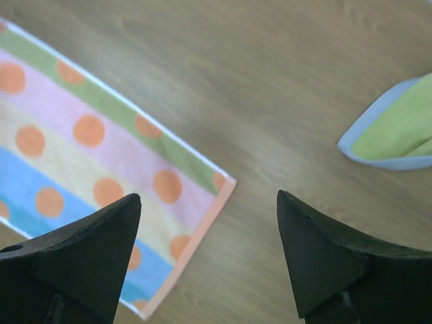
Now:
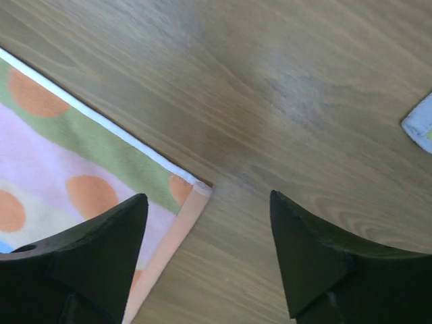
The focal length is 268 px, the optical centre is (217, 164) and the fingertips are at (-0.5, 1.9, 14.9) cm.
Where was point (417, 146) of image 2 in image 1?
[345, 156]
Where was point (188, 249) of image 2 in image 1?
[221, 221]
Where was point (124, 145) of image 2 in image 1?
[190, 155]
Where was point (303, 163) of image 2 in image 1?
[287, 166]
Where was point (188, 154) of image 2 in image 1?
[225, 160]
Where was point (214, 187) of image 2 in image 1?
[238, 180]
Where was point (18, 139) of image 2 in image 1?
[132, 150]
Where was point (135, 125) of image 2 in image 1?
[198, 143]
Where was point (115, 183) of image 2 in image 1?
[182, 176]
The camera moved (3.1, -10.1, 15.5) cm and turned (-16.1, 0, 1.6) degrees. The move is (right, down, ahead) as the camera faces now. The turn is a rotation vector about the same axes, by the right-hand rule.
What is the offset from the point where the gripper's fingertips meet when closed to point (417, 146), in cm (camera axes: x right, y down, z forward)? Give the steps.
Match in image 1: (345, 156)
Lens distortion: small
Corrected for the turn = (345, 156) rotated by (16.1, 0, -1.6) degrees = (350, 74)
Shift in y = 74 - 146 = -72 px
Pixels from centre = 74 - 164 = -90 px
Depth = (focal length × move down - pixels from centre × move ahead) / shift = (268 × (-10.1) - (-90) × 15.5) / (-72) = (-2706.8 - (-1395)) / (-72) = -1311.8 / (-72) = 18.2 cm
Right of the camera ≈ 13.8 cm
Down from the camera ≈ -1.2 cm
Offset = (right, down, depth) - fingertips = (13.8, -1.2, 18.2) - (-0.5, 1.9, 14.9) = (14.3, -3.1, 3.3) cm
Between the fingers? no
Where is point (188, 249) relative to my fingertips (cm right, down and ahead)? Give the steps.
Match in image 1: (221, 221)
Lens distortion: small
Corrected for the turn = (221, 221) rotated by (16.1, 0, -1.6) degrees = (221, 145)
Shift in y = 145 - 249 = -104 px
Pixels from centre = 145 - 164 = -19 px
Depth = (focal length × move down - pixels from centre × move ahead) / shift = (268 × (-10.1) - (-19) × 15.5) / (-104) = (-2706.8 - (-294.5)) / (-104) = -2412.3 / (-104) = 23.2 cm
Right of the camera = (x - centre x) × depth / focal length = (188 - 217) × 23.2 / 268 = -2.5 cm
Down from the camera = (y - centre y) × depth / focal length = (249 - 164) × 23.2 / 268 = 7.4 cm
Offset = (right, down, depth) - fingertips = (-2.5, 7.4, 23.2) - (-0.5, 1.9, 14.9) = (-2.0, 5.5, 8.3) cm
Between the fingers? no
